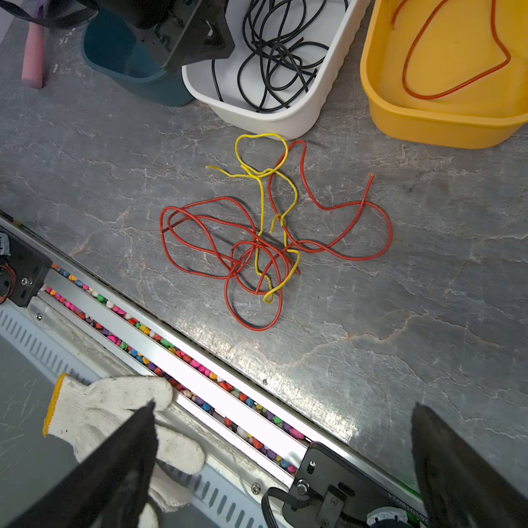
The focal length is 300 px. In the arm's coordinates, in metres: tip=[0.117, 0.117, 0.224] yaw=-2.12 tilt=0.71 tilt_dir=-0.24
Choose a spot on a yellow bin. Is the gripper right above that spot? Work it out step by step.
Yellow bin: at (473, 118)
Where the gripper would land: (334, 350)
Gap right in the picture ≈ 0.125 m
Gap up in the picture ≈ 0.177 m
Picture right, in the arm's axes = (cos(yaw), sin(yaw)) = (cos(-2.12), sin(-2.12)) = (-0.522, -0.853)
Picture up, in the arm's axes = (-sin(yaw), cos(yaw)) = (0.853, -0.522)
Move = gap right * picture right + gap up * picture up = 0.125 * (-0.522, -0.853) + 0.177 * (0.853, -0.522) = (0.086, -0.199) m
Target = tip + move = (0.117, 0.117) + (0.086, -0.199) = (0.203, -0.082) m
Length of the move = sqrt(0.086^2 + (-0.199)^2) = 0.217 m
Lined up (within 0.02 m)? 0.217 >= 0.02, so no
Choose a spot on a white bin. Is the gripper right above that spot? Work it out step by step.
White bin: at (297, 123)
Where the gripper would land: (334, 350)
Gap right in the picture ≈ -0.025 m
Gap up in the picture ≈ 0.218 m
Picture right, in the arm's axes = (cos(yaw), sin(yaw)) = (cos(-2.12), sin(-2.12)) = (-0.522, -0.853)
Picture up, in the arm's axes = (-sin(yaw), cos(yaw)) = (0.853, -0.522)
Move = gap right * picture right + gap up * picture up = -0.025 * (-0.522, -0.853) + 0.218 * (0.853, -0.522) = (0.199, -0.092) m
Target = tip + move = (0.117, 0.117) + (0.199, -0.092) = (0.316, 0.025) m
Length of the move = sqrt(0.199^2 + (-0.092)^2) = 0.219 m
Lined up (within 0.02 m)? 0.219 >= 0.02, so no
